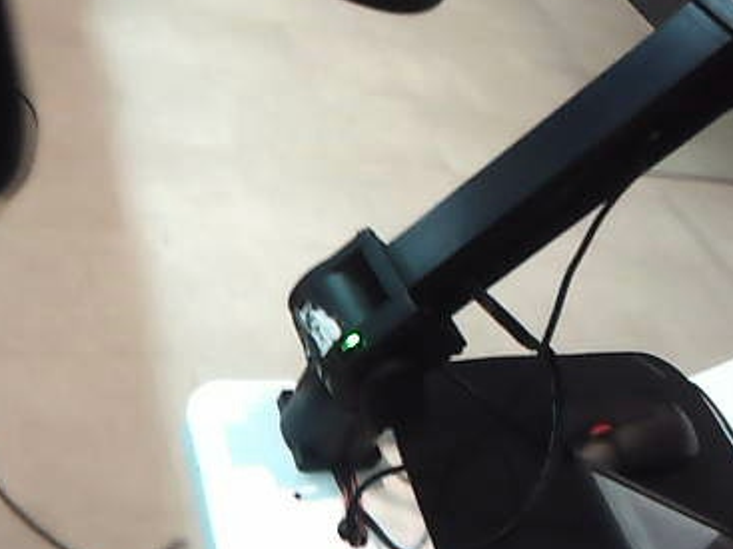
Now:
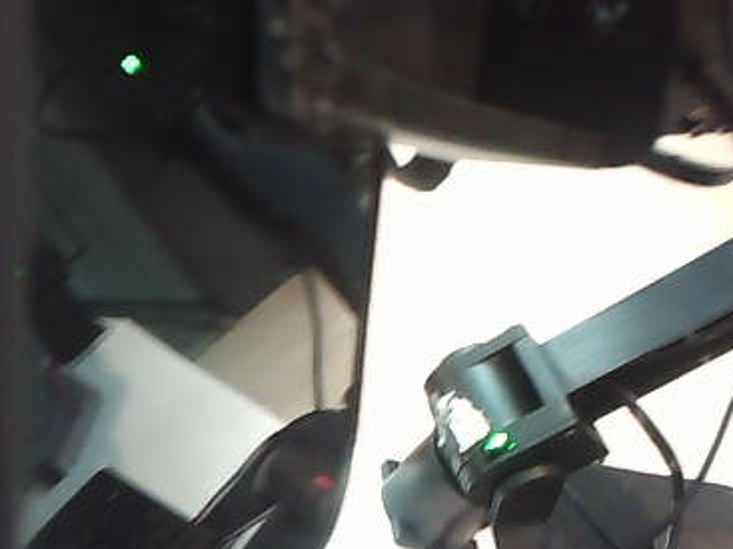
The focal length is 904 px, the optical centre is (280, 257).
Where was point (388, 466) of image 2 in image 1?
[283, 397]
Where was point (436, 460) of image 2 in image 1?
[314, 376]
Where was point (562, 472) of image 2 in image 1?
[420, 363]
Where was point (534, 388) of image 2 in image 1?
[380, 285]
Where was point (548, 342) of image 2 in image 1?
[394, 242]
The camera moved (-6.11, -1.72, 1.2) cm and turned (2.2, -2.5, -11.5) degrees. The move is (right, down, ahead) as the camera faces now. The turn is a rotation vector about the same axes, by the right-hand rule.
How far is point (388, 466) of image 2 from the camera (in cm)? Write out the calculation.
Same point in image 1: (283, 397)
Lens distortion: small
With the camera's turn undone = (283, 397) rotated by (-2.2, 2.5, 11.5) degrees = (291, 434)
Disparity in x = 291 - 388 = -97 px
Pixels from centre = 291 - 280 = 11 px
Depth = (focal length * move right - pixels from centre * move ahead) / disparity = (904 * (-6.11) - 11 * 1.2) / (-97) = (-5523.44 - 13.2) / (-97) = -5536.64 / (-97) = 57.1 cm
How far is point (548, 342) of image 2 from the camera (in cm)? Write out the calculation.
Same point in image 1: (394, 242)
Lens distortion: small
With the camera's turn undone = (394, 242) rotated by (-2.2, 2.5, 11.5) degrees = (431, 304)
Disparity in x = 431 - 548 = -117 px
Pixels from centre = 431 - 280 = 151 px
Depth = (focal length * move right - pixels from centre * move ahead) / disparity = (904 * (-6.11) - 151 * 1.2) / (-117) = (-5523.44 - 181.2) / (-117) = -5704.64 / (-117) = 48.8 cm
